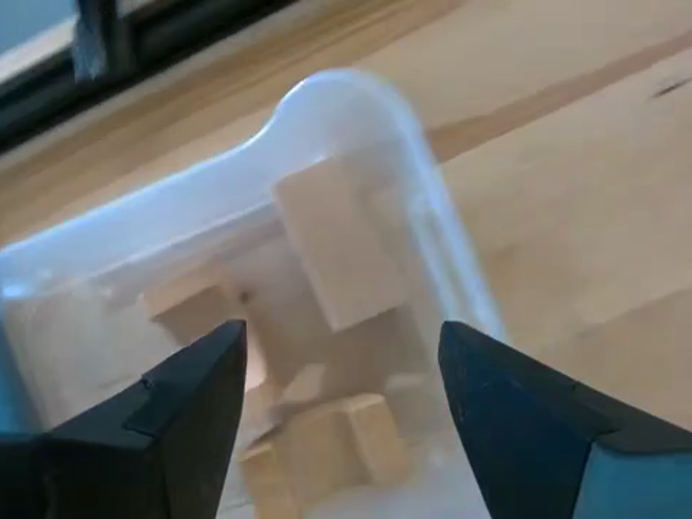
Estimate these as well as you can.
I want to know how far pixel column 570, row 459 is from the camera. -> 6.4 centimeters
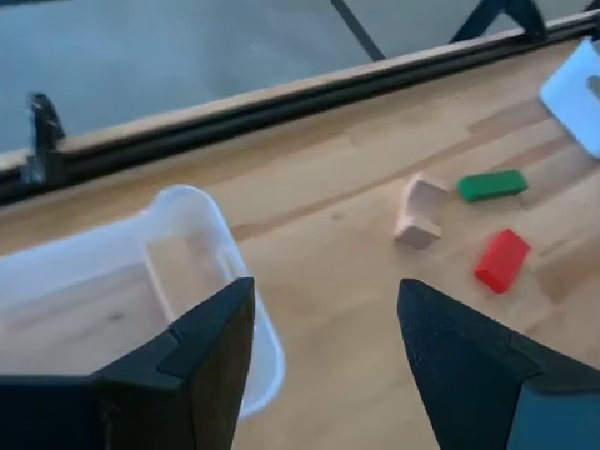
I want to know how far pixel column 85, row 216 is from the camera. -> 31.2 centimeters
